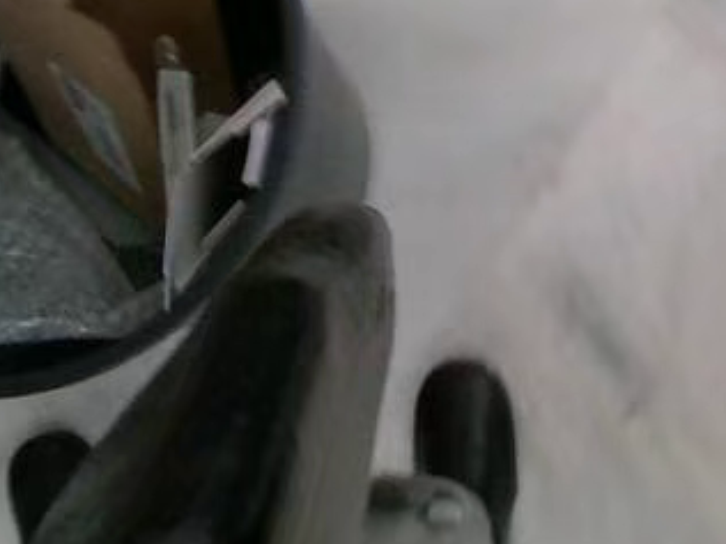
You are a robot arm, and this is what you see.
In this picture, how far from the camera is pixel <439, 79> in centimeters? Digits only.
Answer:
64.5
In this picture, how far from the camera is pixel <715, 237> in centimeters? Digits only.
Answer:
61.3
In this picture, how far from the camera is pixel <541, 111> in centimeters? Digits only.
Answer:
63.2
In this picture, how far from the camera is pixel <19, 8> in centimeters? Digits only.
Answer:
46.9
